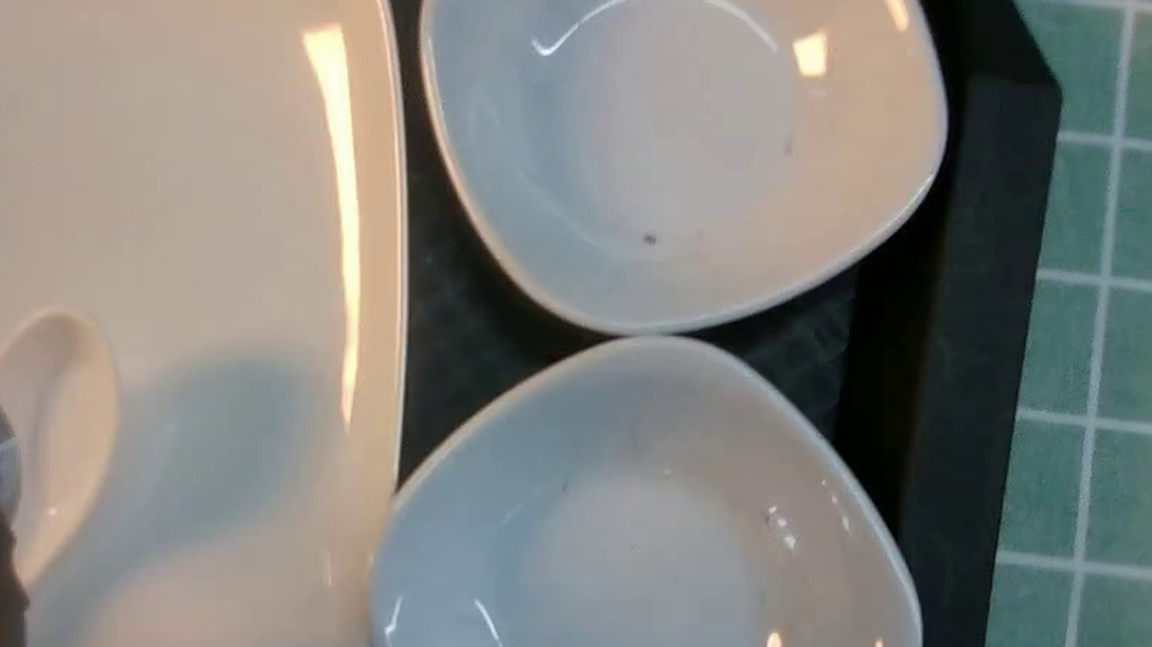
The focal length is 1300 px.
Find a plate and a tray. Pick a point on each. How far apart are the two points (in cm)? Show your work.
Plate: pixel (685, 92), depth ~ 36.0 cm
Tray: pixel (890, 349), depth ~ 34.4 cm
Gap across the image ~ 8.8 cm
Depth gap = 36.0 - 34.4 = 1.6 cm
Straight-line distance = sqrt(gap across the image**2 + depth gap**2) = sqrt(8.8**2 + 1.6**2) = 8.9 cm
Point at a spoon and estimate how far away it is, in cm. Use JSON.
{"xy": [51, 381], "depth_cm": 36.0}
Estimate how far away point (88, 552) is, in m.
0.36
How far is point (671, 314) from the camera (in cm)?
34.6
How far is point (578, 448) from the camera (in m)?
0.35
